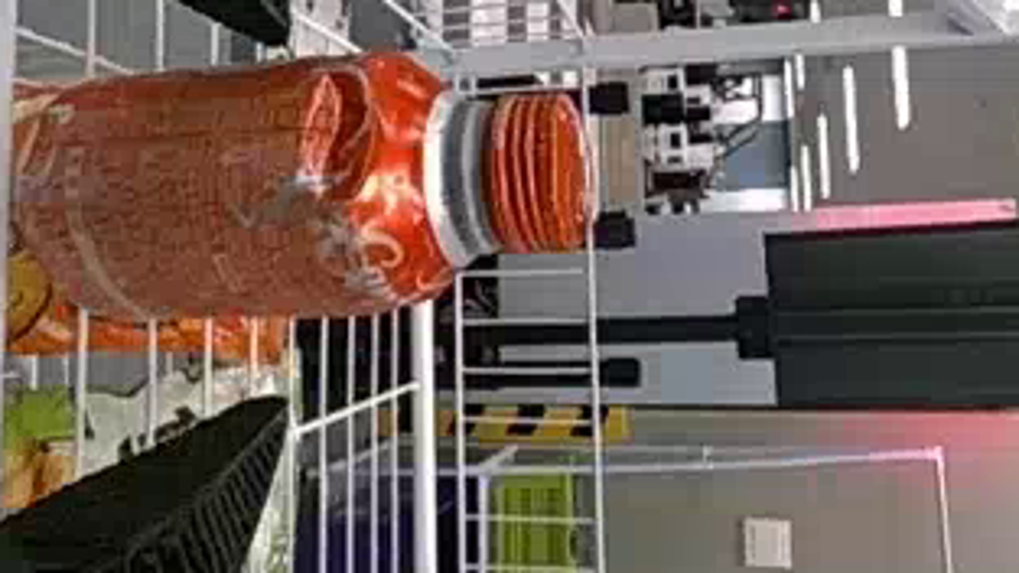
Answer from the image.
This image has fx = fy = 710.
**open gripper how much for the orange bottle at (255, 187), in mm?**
58mm

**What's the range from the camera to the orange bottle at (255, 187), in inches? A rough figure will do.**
6in

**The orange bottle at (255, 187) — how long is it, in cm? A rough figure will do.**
14cm

